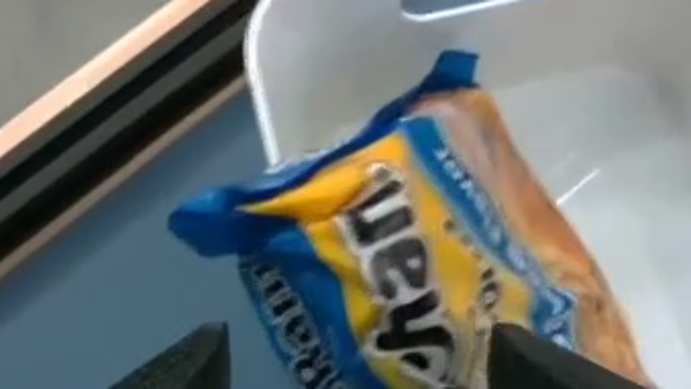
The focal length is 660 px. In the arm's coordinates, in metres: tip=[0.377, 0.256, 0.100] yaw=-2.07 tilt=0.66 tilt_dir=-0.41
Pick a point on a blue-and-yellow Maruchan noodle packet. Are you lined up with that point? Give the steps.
Blue-and-yellow Maruchan noodle packet: at (447, 322)
Where the gripper would land, going straight down: (361, 357)
Offset right in the image ≈ 0.015 m
Offset up in the image ≈ 0.005 m
Image right, in the arm's axes = (cos(yaw), sin(yaw)) = (cos(-2.07), sin(-2.07)) = (-0.479, -0.878)
Image up, in the arm's axes = (-sin(yaw), cos(yaw)) = (0.878, -0.479)
Move = offset right × image right + offset up × image up = 0.015 × (-0.479, -0.878) + 0.005 × (0.878, -0.479) = (-0.003, -0.016) m
Target = tip + move = (0.377, 0.256) + (-0.003, -0.016) = (0.374, 0.240) m
Distance to move = √((-0.003)² + (-0.016)²) = 0.016 m
Lined up (within 0.02 m)? 0.016 < 0.02, so yes
